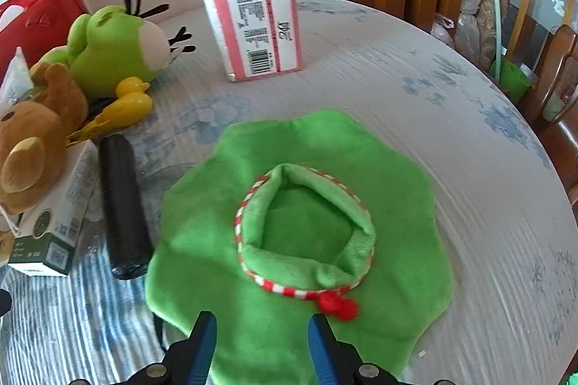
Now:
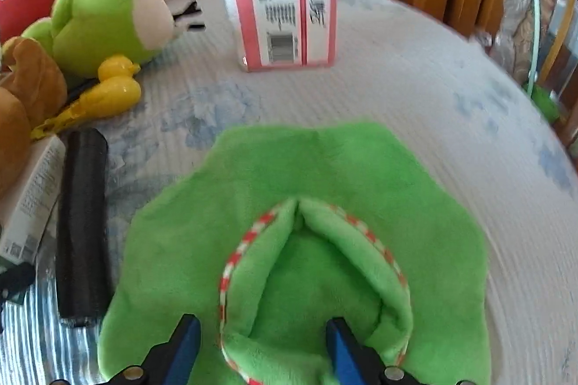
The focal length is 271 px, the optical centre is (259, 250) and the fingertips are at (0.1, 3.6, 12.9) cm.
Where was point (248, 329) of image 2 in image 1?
[259, 243]
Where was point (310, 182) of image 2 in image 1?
[291, 154]
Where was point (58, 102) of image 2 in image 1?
[82, 115]
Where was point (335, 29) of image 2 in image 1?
[300, 43]
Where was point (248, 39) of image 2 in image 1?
[233, 57]
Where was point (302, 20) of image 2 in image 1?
[273, 38]
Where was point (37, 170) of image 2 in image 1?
[77, 167]
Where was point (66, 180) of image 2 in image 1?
[105, 171]
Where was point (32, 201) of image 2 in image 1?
[75, 191]
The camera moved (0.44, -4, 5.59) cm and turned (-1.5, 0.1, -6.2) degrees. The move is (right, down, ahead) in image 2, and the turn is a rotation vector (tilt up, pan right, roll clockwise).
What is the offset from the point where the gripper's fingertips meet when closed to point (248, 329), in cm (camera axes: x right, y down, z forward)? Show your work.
In image 1: (259, 243)
Lens distortion: small
With the camera's turn undone = (259, 243) rotated by (1.5, -0.1, 6.2) degrees = (260, 236)
Shift in y = 236 − 329 = -93 px
Pixels from centre = 236 − 250 = -14 px
Depth = (focal length × move down − pixels from centre × move ahead) ÷ shift = (271 × (-4) − (-14) × 5.59) ÷ (-93) = (-1084 − (-78.26)) ÷ (-93) = -1005.74 ÷ (-93) = 10.8 cm
Right of the camera ≈ -0.5 cm
Down from the camera ≈ 3.3 cm
Offset = (right, down, depth) − fingertips = (-0.5, 3.3, 10.8) − (0.1, 3.6, 12.9) = (-0.6, -0.3, -2.1) cm
Between the fingers? yes
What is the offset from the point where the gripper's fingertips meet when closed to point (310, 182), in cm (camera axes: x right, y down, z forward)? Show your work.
In image 1: (291, 154)
Lens distortion: too large to triangulate
Estimated depth ≈ 14.1 cm
Right of the camera ≈ 2.7 cm
Down from the camera ≈ -3.7 cm
Offset = (right, down, depth) − fingertips = (2.7, -3.7, 14.1) − (0.1, 3.6, 12.9) = (2.6, -7.3, 1.2) cm
Between the fingers? no
